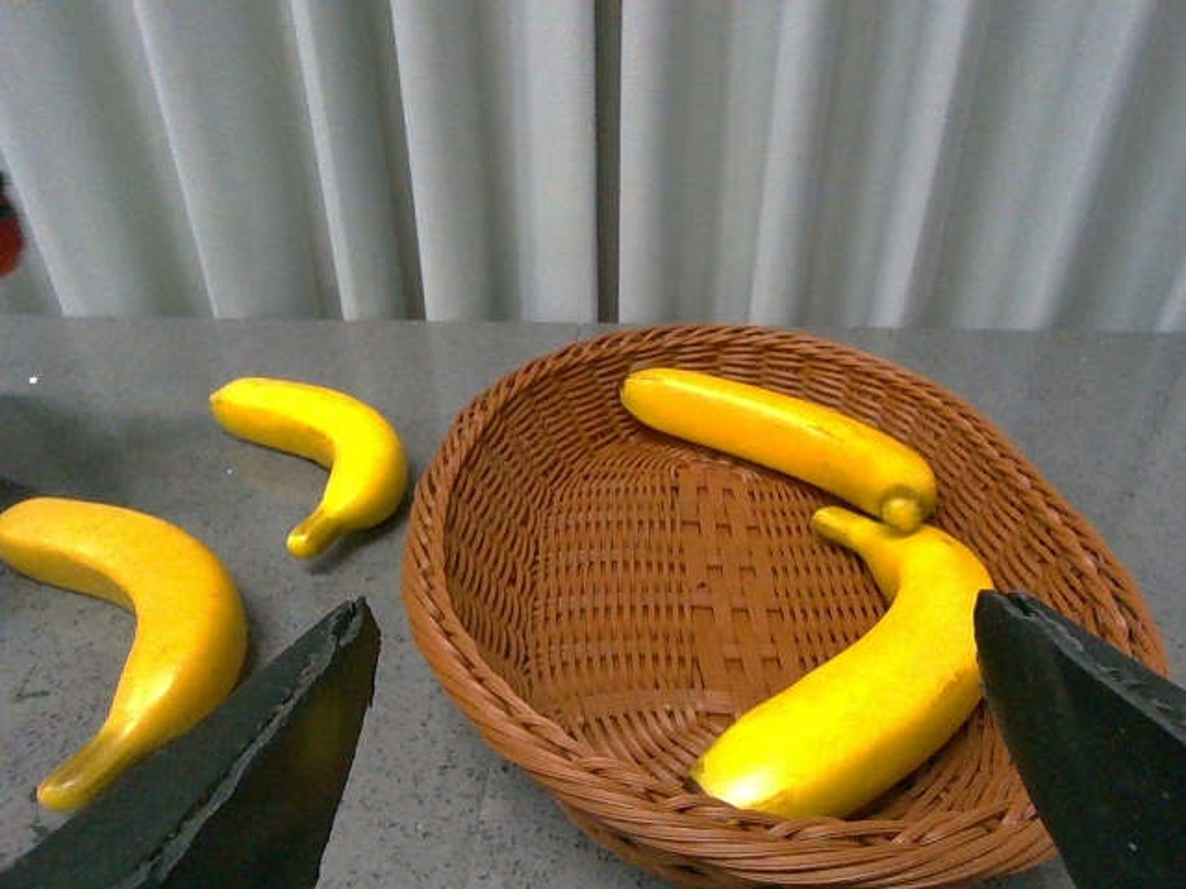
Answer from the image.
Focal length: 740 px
A crop window starts centred on the image; to bring it closer to the bent banana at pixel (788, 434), should it slide right or left?

Right.

Which way should the bent banana be pushed to move it toward the nearest side edge of the photo, left or right?

Right.

